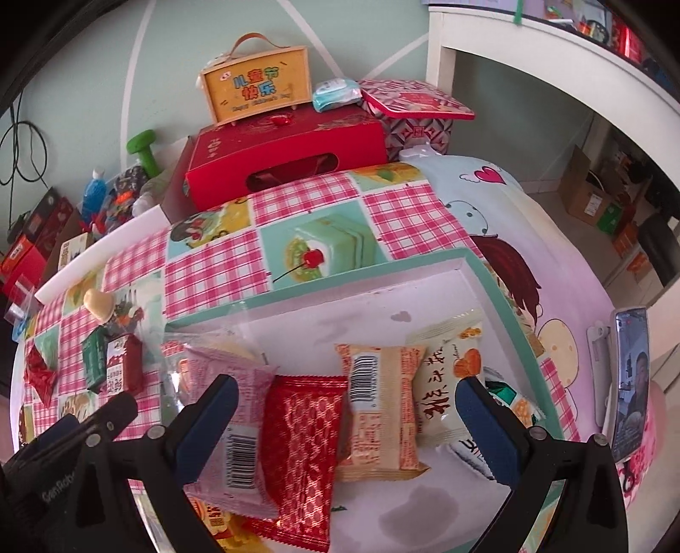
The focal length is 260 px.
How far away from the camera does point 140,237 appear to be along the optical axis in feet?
0.987

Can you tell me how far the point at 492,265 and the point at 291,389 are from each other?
0.742ft

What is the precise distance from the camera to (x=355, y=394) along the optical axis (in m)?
0.155

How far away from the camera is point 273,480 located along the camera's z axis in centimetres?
13.1

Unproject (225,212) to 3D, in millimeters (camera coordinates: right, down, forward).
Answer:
(-151, -111, 292)

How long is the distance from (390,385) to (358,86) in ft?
1.678

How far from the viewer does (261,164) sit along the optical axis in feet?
1.161

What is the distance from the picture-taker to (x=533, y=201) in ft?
0.976

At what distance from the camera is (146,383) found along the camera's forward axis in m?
0.200

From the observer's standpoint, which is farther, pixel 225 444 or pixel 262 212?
pixel 262 212

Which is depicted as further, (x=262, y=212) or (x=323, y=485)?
(x=262, y=212)

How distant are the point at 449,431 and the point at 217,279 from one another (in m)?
0.253

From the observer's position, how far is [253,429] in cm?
12.9

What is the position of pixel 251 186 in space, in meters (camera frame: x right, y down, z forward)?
(-0.148, -0.180, 0.369)

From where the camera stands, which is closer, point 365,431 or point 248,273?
point 365,431

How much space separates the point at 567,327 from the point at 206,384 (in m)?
0.314

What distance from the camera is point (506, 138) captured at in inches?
27.90

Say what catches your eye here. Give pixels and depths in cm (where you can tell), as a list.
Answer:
- stand (600, 369)
- beige pack (378, 404): 14.7 cm
- pink pack (238, 426): 12.4 cm
- red patterned pack (302, 451): 13.9 cm
- teal-rimmed white tray (323, 281): 21.5 cm
- white pack (446, 396): 14.9 cm
